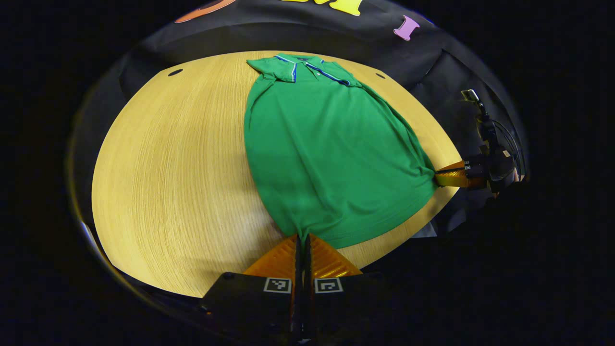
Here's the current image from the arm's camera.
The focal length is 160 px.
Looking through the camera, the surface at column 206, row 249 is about 120mm away.
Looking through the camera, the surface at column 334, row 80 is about 312mm away.
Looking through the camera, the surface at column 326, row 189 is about 177mm away.
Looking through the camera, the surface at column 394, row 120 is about 276mm away.
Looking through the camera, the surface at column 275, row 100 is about 230mm away.
